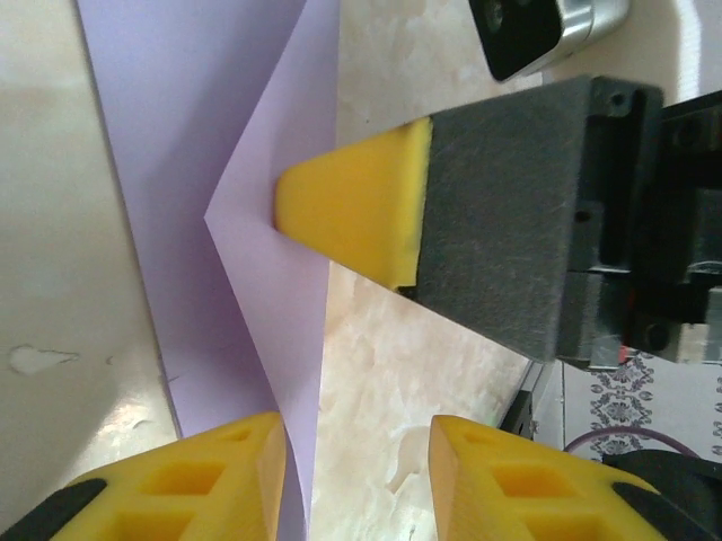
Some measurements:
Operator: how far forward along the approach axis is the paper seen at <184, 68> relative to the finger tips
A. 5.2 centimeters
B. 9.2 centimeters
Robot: A. 5.2 centimeters
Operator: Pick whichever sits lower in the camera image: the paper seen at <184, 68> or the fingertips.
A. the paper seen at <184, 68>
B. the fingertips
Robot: B. the fingertips
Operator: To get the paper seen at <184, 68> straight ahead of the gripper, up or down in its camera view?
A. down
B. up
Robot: B. up
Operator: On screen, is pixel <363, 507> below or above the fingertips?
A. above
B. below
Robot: B. below
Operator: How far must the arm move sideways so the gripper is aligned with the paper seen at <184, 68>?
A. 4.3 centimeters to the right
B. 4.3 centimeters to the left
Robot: B. 4.3 centimeters to the left
